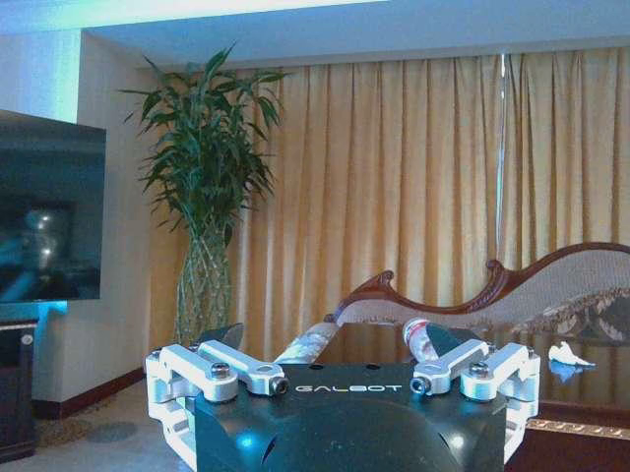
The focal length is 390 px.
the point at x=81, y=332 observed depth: 2.32 m
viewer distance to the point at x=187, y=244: 2.91 m
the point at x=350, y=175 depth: 2.72 m
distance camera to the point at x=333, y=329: 1.96 m
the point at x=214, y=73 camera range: 2.10 m
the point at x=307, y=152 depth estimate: 2.79 m
